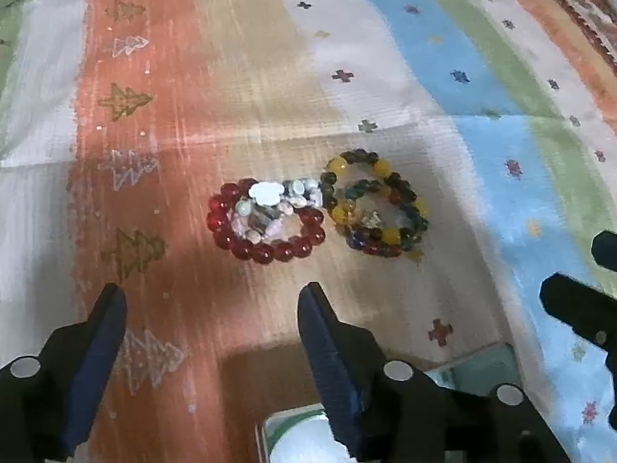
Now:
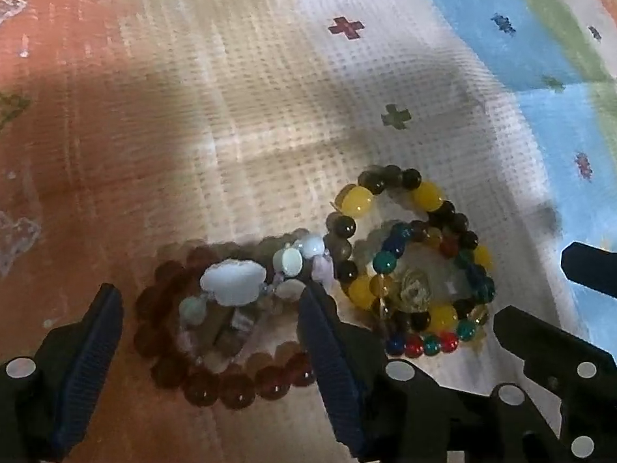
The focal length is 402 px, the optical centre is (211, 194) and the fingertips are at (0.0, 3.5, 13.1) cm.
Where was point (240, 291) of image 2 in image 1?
[270, 197]
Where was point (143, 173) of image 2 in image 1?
[218, 141]
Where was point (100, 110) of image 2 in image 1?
[195, 107]
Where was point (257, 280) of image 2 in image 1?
[279, 191]
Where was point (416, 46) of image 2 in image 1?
[386, 88]
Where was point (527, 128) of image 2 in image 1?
[459, 136]
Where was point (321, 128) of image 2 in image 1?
[320, 128]
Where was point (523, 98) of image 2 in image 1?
[459, 119]
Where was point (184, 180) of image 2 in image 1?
[241, 147]
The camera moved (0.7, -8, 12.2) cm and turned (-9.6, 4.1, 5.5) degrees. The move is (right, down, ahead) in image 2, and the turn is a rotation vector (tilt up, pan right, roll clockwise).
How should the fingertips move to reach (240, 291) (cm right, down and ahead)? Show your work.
In image 1: (270, 197)
Lens distortion: small
With the camera's turn undone = (270, 197) rotated by (9.6, -4.1, -5.5) degrees = (238, 125)
Parallax in y = 125 - 291 = -166 px
Pixels from centre = 125 - 194 = -69 px
Depth = (focal length * move down - pixels from centre * move ahead) / parallax = (402 * (-8) - (-69) * 12.2) / (-166) = (-3216 - (-841.8)) / (-166) = -2374.2 / (-166) = 14.3 cm
Right of the camera = (x - centre x) * depth / focal length = (240 - 211) * 14.3 / 402 = 1.0 cm
Down from the camera = (y - centre y) * depth / focal length = (291 - 194) * 14.3 / 402 = 3.5 cm
Offset = (right, down, depth) - fingertips = (1.0, 3.5, 14.3) - (0.0, 3.5, 13.1) = (1.0, 0.0, 1.2) cm
If I closed now, would that point be between the fingertips? maybe
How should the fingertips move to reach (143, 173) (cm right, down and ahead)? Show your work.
In image 1: (218, 141)
Lens distortion: small
With the camera's turn undone = (218, 141) rotated by (9.6, -4.1, -5.5) degrees = (180, 71)
Parallax in y = 71 - 173 = -102 px
Pixels from centre = 71 - 194 = -123 px
Depth = (focal length * move down - pixels from centre * move ahead) / parallax = (402 * (-8) - (-123) * 12.2) / (-102) = (-3216 - (-1500.6)) / (-102) = -1715.4 / (-102) = 16.8 cm
Right of the camera = (x - centre x) * depth / focal length = (143 - 211) * 16.8 / 402 = -2.8 cm
Down from the camera = (y - centre y) * depth / focal length = (173 - 194) * 16.8 / 402 = -0.9 cm
Offset = (right, down, depth) - fingertips = (-2.8, -0.9, 16.8) - (0.0, 3.5, 13.1) = (-2.8, -4.4, 3.7) cm
If I closed now, would that point be between the fingertips? no
